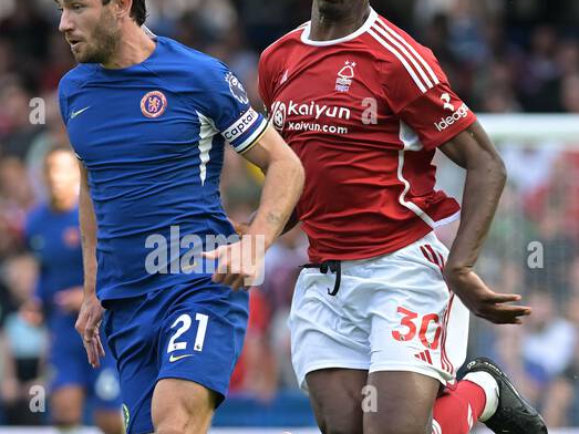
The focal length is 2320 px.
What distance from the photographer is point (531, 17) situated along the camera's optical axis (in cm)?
2217

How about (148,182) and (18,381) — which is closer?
(148,182)

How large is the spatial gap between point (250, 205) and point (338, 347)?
10.3 m

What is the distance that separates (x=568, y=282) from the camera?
54.0 feet

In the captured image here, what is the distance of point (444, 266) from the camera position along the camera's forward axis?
8.61 meters

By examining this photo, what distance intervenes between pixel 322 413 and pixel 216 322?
647 mm

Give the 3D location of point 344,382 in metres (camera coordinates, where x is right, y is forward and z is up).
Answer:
(0.21, 8.58, -0.61)

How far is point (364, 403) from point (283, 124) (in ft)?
3.65

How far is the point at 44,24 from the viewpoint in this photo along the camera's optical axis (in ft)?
75.2

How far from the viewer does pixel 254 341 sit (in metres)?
17.5

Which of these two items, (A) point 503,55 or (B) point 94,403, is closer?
(B) point 94,403

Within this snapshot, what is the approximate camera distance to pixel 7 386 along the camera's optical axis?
17506 mm

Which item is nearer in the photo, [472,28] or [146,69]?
[146,69]

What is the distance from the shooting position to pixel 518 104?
21.0 metres

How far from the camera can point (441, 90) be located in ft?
28.0

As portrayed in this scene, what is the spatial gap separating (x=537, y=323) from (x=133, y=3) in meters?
8.70

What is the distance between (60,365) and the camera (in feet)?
51.7

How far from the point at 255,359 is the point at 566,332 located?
2501 mm

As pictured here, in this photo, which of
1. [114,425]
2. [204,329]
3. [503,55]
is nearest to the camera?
[204,329]

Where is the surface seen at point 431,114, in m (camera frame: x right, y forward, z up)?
(0.52, 8.53, 0.37)

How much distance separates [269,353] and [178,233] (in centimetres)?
926

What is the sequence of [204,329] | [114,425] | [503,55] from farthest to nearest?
[503,55] → [114,425] → [204,329]

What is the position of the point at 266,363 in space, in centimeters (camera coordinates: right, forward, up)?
(-17, 1744, -110)
